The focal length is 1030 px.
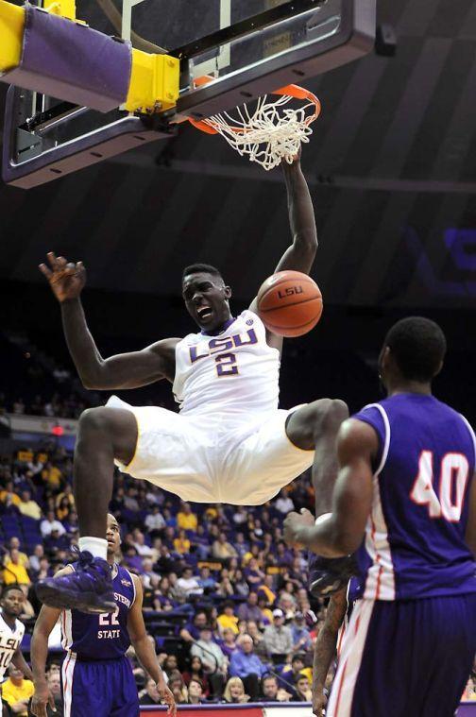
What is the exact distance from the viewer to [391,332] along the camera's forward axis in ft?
12.5

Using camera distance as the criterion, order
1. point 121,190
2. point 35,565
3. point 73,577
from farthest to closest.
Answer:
point 121,190
point 35,565
point 73,577

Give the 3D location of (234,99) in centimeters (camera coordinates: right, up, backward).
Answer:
(-2, 130, -516)

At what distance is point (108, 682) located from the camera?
7.13 meters

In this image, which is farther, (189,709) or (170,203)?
(170,203)

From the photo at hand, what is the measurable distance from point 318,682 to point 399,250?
1704cm

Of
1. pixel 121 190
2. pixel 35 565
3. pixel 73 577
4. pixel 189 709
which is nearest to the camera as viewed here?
pixel 73 577

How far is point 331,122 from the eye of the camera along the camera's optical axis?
1962 centimetres

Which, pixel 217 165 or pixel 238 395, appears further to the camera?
pixel 217 165

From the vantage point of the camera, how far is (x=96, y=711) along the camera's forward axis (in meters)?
6.97

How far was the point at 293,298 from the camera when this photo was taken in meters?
5.27

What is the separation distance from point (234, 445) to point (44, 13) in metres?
2.39

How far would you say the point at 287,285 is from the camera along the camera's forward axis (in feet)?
17.4

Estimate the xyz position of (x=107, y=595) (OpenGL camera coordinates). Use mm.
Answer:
(-562, -1019, -4430)

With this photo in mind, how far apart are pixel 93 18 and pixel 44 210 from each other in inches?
580

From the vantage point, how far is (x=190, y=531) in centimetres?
1834

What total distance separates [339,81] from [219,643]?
1044 centimetres

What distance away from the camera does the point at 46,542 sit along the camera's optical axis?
15.5 meters

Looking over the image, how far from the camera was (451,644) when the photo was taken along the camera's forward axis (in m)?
3.58

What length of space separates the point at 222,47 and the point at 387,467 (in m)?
2.72

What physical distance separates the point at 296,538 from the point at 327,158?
17330 mm

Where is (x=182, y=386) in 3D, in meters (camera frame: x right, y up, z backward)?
(-0.30, -0.15, -5.54)

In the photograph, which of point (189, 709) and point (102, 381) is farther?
point (189, 709)
